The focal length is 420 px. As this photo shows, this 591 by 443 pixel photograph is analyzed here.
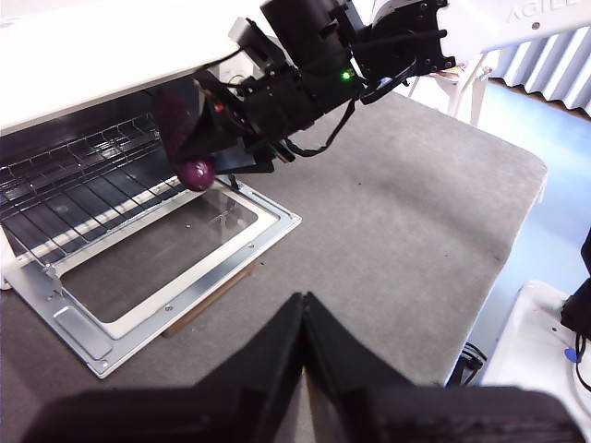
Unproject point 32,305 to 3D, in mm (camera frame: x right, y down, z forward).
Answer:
(-260, 81, 407)

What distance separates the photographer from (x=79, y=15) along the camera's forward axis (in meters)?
0.517

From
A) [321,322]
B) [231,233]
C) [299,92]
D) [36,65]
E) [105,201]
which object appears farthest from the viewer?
[231,233]

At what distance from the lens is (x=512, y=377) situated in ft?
1.563

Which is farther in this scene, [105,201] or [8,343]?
[105,201]

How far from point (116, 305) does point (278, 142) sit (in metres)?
0.258

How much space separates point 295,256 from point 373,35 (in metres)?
0.299

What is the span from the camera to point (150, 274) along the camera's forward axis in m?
0.507

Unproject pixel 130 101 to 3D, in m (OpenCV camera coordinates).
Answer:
(-0.259, -0.182, 0.637)

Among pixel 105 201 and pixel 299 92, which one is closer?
pixel 299 92

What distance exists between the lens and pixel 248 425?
0.062 meters

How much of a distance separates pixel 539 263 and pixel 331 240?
1607 mm

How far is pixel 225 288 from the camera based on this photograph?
0.501m

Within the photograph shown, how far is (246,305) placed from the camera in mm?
496

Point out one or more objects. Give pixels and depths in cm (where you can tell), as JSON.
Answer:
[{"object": "grey table", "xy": [406, 222], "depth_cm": 64.9}, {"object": "lowered glass door", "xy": [158, 254]}]

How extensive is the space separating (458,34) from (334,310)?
1.054 ft

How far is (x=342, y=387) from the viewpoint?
3.02 inches

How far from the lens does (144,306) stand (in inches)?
16.67
